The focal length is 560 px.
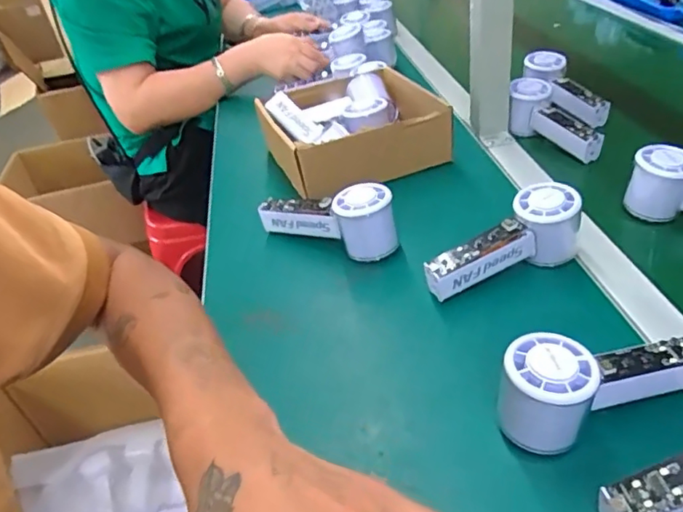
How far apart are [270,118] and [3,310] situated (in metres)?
0.431

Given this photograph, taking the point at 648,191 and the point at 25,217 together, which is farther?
the point at 648,191

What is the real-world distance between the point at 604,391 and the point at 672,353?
59 mm

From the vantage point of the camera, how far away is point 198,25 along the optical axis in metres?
1.103

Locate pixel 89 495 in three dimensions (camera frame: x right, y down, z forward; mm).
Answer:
(-432, 413, 992)

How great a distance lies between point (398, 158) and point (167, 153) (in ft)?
2.192

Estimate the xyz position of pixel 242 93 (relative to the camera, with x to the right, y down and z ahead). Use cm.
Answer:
(-17.1, -28.4, 98.5)

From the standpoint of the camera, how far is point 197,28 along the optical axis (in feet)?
3.626

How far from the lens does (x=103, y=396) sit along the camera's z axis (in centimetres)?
110.4

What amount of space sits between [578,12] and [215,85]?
926 millimetres

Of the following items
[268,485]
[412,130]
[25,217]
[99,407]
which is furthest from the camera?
[99,407]

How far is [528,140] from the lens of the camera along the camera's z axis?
0.721 metres

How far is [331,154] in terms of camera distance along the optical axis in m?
0.633

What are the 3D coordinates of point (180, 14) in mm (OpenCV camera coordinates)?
(-296, -447, 1050)

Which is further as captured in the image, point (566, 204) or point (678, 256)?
point (678, 256)

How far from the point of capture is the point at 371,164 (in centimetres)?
67.2

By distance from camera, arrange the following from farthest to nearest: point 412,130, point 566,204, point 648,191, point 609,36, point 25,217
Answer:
point 609,36 > point 412,130 > point 648,191 > point 566,204 > point 25,217

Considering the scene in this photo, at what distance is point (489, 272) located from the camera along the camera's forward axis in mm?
486

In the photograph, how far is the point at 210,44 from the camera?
1.151 meters

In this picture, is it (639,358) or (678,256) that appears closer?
(639,358)

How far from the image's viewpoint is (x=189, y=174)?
3.871ft

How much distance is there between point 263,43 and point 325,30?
6.98 inches

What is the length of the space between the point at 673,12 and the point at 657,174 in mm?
754
